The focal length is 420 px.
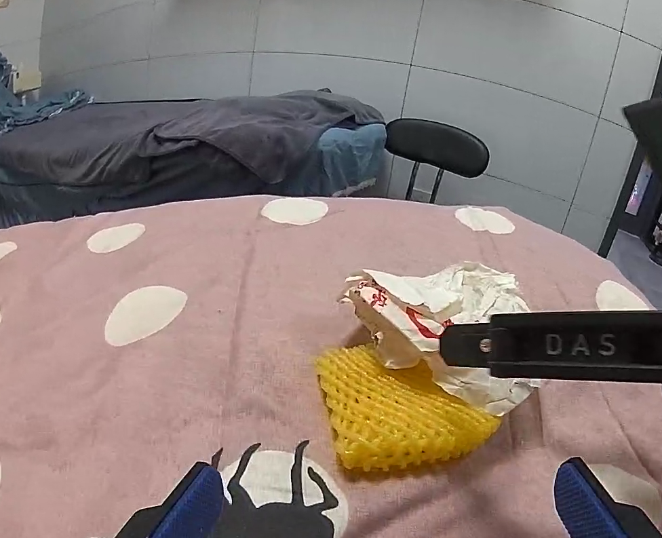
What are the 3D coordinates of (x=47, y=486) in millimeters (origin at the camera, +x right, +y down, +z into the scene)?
(-158, 103, 162)

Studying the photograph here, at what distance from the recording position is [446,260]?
1.158ft

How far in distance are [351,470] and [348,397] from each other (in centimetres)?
3.8

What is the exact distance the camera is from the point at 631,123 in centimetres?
10.9

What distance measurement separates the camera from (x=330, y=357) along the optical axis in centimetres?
23.1

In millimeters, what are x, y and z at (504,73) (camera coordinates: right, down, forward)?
(492, -618, 1090)

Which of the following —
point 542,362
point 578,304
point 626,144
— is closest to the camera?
point 542,362

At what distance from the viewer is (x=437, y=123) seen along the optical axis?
115.3 cm

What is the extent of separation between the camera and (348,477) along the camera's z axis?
0.170m

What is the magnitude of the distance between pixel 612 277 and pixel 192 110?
0.907m

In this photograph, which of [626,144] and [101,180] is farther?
[626,144]

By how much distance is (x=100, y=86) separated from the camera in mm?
1797

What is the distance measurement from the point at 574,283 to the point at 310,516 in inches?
11.94

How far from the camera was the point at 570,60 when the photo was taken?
38.54 inches

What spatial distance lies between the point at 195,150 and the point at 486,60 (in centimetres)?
88.5

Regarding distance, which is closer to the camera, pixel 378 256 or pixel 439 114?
pixel 378 256

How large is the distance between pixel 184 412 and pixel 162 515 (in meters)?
0.138

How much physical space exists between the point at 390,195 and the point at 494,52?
0.572 m

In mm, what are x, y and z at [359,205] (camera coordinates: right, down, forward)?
(30, -68, 444)

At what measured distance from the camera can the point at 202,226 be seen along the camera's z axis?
413 mm

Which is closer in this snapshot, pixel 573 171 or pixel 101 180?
pixel 101 180

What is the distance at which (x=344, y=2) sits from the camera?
1.202 m

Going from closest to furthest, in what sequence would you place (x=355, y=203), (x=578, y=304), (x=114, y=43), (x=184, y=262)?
(x=578, y=304)
(x=184, y=262)
(x=355, y=203)
(x=114, y=43)
